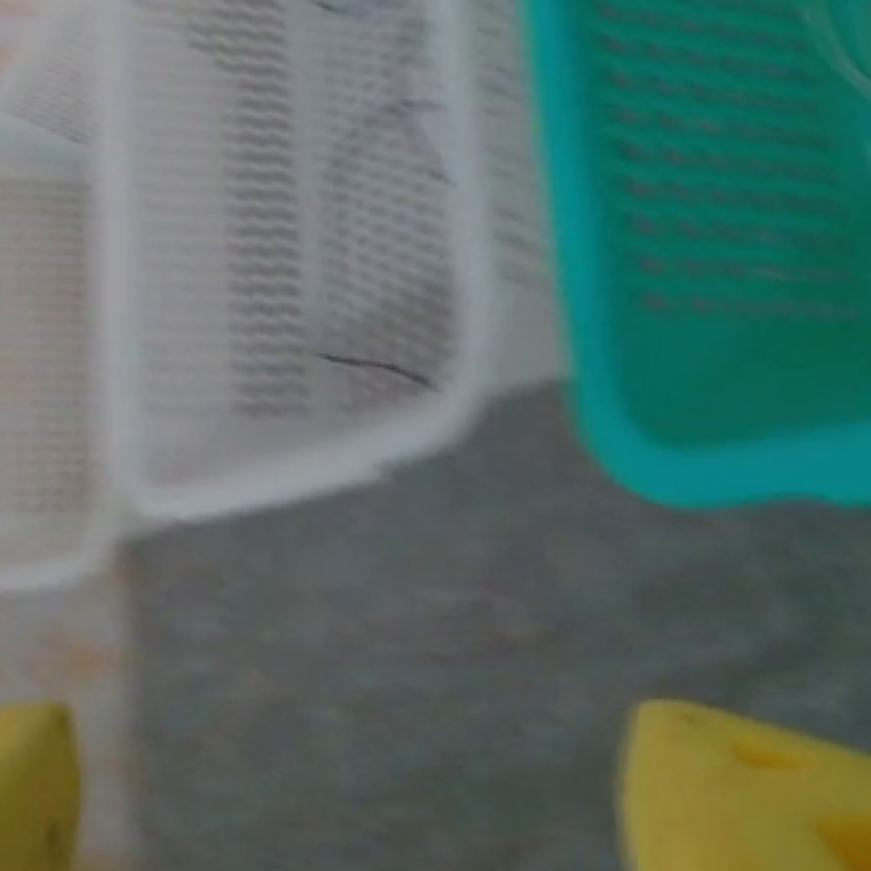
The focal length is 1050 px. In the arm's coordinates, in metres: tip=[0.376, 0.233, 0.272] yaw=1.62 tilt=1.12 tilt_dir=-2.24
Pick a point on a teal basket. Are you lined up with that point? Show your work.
Teal basket: pixel (781, 339)
Going straight down, the gripper lands: right of the picture
Offset right in the picture ≈ -0.086 m
Offset up in the picture ≈ 0.073 m
Picture right, in the arm's axes = (cos(yaw), sin(yaw)) = (cos(1.62), sin(1.62)) = (-0.049, 0.999)
Picture up, in the arm's axes = (-sin(yaw), cos(yaw)) = (-0.999, -0.049)
Move = offset right × picture right + offset up × picture up = -0.086 × (-0.049, 0.999) + 0.073 × (-0.999, -0.049) = (-0.069, -0.089) m
Goal = tip + move = (0.376, 0.233) + (-0.069, -0.089) = (0.307, 0.144) m
Length of the move = √((-0.069)² + (-0.089)²) = 0.113 m
Lined up (within 0.02 m)? 0.113 ≥ 0.02, so no
